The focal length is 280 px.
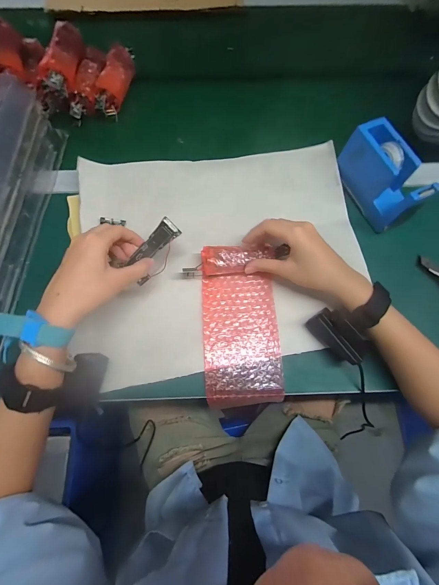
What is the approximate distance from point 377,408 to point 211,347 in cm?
94.1

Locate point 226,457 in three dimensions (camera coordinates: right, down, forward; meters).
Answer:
(0.013, 0.304, 0.503)

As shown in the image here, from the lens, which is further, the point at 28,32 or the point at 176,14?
the point at 28,32

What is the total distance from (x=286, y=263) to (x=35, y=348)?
10.78 inches

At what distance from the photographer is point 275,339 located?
342 millimetres

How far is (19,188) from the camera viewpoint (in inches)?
14.80

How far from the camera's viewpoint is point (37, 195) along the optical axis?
0.404 m

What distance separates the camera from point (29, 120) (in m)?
0.390

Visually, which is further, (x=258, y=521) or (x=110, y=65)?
(x=110, y=65)

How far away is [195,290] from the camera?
0.372m

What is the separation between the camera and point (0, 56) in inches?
16.72

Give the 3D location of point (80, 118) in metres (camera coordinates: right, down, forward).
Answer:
(-0.230, -0.288, 0.461)

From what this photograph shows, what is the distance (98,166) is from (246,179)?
21.9cm

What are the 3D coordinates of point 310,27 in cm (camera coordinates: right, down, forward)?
(19.6, -56.8, 59.5)

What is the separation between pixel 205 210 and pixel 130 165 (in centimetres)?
13.4

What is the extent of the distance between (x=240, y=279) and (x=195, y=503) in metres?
0.351

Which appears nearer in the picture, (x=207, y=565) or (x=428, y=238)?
(x=207, y=565)

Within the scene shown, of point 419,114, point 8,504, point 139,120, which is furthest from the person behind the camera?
point 139,120

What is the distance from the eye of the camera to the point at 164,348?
348 millimetres

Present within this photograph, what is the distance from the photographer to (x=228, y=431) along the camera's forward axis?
60.7 cm

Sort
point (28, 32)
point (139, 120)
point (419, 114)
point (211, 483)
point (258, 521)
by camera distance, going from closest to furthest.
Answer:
point (258, 521)
point (419, 114)
point (211, 483)
point (139, 120)
point (28, 32)

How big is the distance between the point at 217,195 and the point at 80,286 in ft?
0.808

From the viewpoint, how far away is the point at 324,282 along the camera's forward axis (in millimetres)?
317
